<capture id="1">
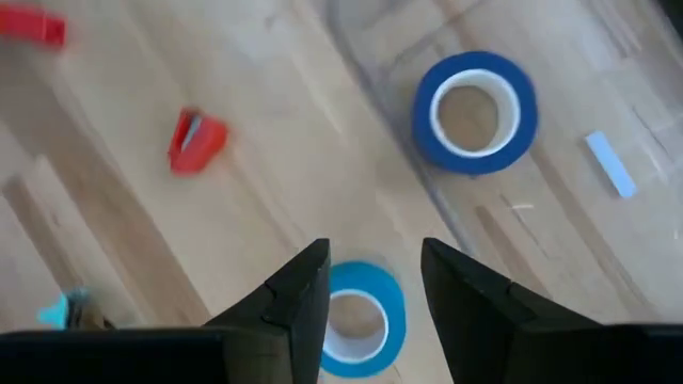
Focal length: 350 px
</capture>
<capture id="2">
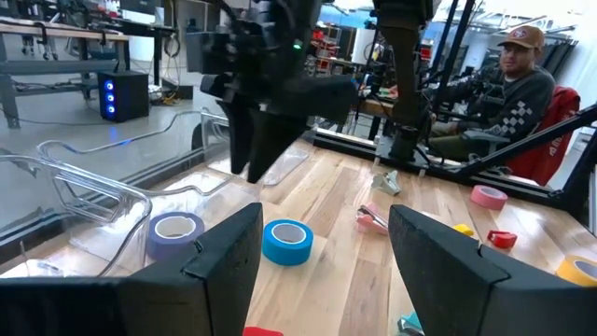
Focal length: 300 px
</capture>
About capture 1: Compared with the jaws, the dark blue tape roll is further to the right in the image.
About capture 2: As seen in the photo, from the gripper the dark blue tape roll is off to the left.
